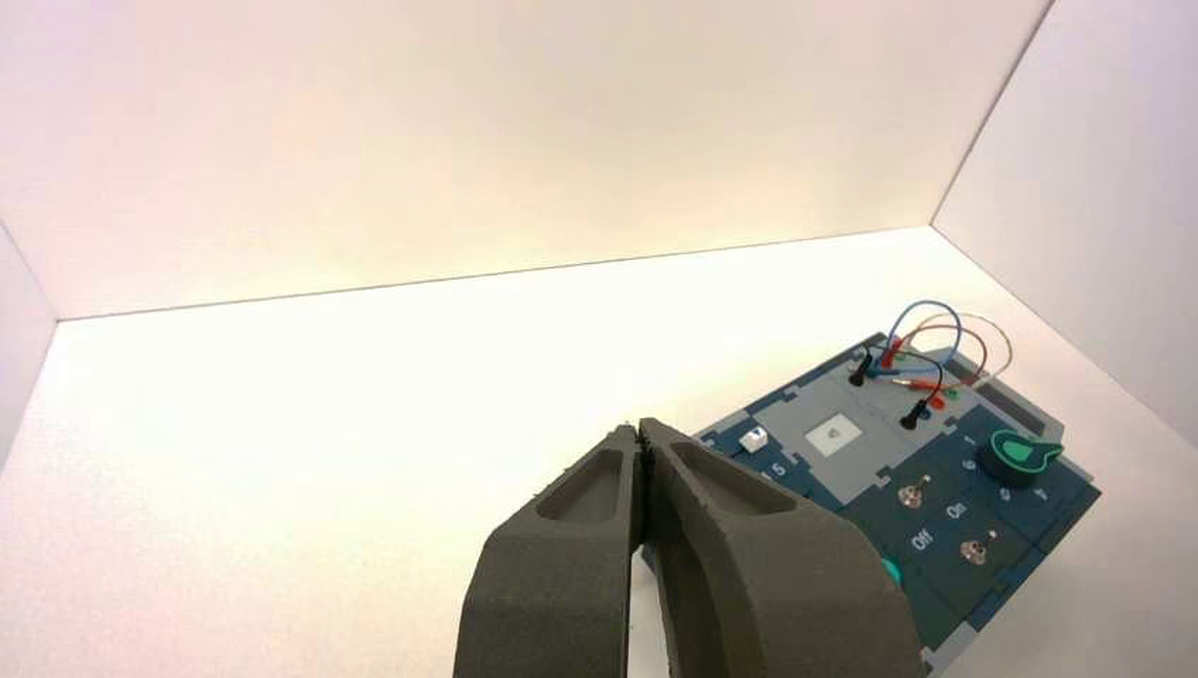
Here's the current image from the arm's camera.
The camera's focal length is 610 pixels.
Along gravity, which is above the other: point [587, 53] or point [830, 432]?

point [587, 53]

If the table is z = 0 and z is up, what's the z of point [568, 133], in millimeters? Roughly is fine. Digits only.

172

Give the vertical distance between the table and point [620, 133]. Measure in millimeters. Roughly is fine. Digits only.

170

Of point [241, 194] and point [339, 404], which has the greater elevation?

point [241, 194]

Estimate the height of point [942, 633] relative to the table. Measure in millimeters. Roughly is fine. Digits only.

83

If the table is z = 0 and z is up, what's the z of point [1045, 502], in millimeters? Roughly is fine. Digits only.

83

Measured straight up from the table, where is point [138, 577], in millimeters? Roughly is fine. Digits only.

0

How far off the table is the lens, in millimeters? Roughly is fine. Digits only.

461

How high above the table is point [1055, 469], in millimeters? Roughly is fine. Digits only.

83

